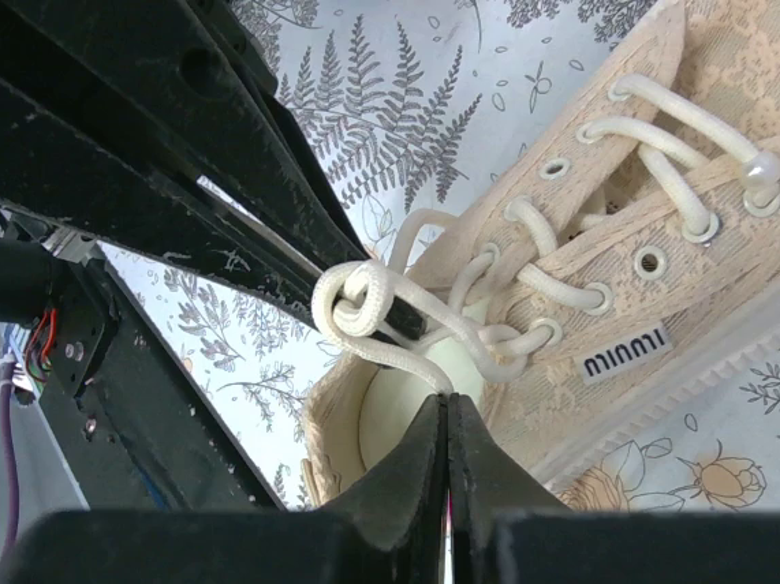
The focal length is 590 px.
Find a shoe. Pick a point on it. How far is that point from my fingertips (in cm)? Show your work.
Where the fingertips would meet: at (449, 407), depth ≈ 14.9 cm
Shoe: at (771, 142), depth ≈ 14.3 cm
Forward = object depth - fingertip depth = 14.3 - 14.9 = -0.6 cm
Right of the fingertips ≈ 7.9 cm
Down from the fingertips ≈ -6.5 cm
Distance = √(forward² + right² + down²) = √((-0.6)² + 7.9² + (-6.5)²) = 10.2 cm
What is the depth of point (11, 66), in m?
0.09
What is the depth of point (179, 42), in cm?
10.0
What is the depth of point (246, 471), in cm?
32.3
